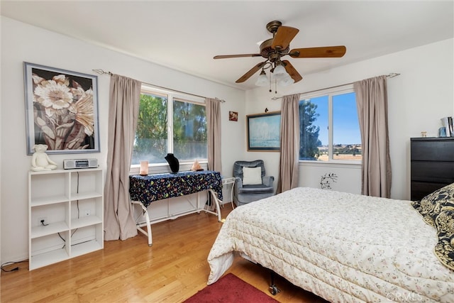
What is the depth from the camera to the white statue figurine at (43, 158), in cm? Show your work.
Edge pixels: (42, 144), (42, 171)
Actual span across the line of sight ≈ 28.7 cm
Span in pixels = 171 - 144 = 27 px
Focal length ≈ 210 px
Distance from the camera = focal length × actual span / span in pixels = 210 × 28.7 / 27 = 223.2 cm
